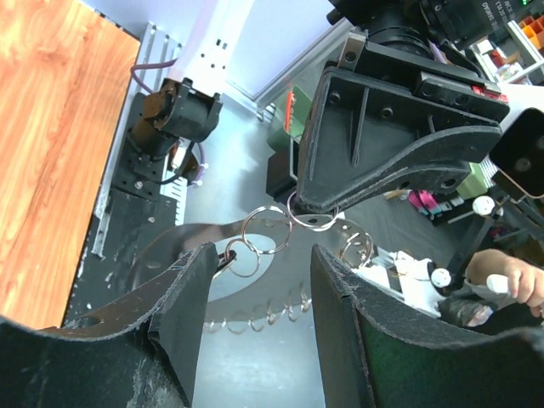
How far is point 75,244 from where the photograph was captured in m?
0.43

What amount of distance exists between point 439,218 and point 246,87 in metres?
3.87

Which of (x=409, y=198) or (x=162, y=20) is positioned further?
(x=409, y=198)

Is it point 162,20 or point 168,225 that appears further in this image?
point 162,20

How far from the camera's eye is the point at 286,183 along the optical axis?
72.0 cm

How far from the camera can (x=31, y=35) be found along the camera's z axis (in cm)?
52.0

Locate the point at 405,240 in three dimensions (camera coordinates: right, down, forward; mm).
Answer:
(1234, 345, 3441)

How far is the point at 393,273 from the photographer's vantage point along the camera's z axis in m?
0.98

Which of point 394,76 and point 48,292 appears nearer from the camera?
point 394,76

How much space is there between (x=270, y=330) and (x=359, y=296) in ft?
1.76

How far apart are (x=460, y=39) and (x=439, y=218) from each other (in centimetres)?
432.5

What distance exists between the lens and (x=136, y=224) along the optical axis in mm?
502

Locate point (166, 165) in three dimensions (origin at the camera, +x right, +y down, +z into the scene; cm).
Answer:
(-17.2, -6.2, 59.0)

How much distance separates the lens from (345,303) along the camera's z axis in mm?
92

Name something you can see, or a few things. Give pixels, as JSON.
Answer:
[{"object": "keyring", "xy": [266, 208]}]

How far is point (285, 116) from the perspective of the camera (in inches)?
32.52

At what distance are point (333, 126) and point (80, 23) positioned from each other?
59.8 centimetres

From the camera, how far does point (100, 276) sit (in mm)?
436
